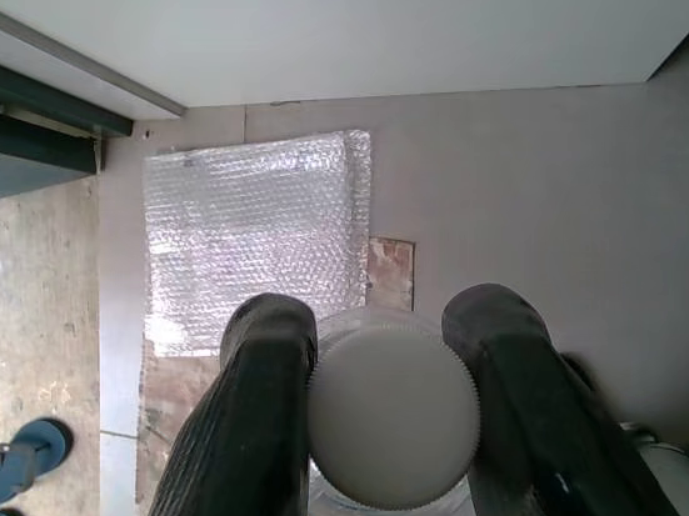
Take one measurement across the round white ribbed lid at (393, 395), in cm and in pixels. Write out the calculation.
Physical size ≈ 2.7 cm
Edge pixels: (393, 327), (393, 509)
Size in the image = 509 - 327 = 182 px
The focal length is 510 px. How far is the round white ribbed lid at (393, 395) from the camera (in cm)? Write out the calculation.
Depth = focal length × physical size / size in the image = 510 × 2.7 / 182 = 7.6 cm
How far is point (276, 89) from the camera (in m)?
0.631
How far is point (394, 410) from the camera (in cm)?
7.6
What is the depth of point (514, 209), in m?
0.609
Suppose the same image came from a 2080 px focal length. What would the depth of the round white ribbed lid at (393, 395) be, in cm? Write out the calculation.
Depth = focal length × physical size / size in the image = 2080 × 2.7 / 182 = 30.9 cm
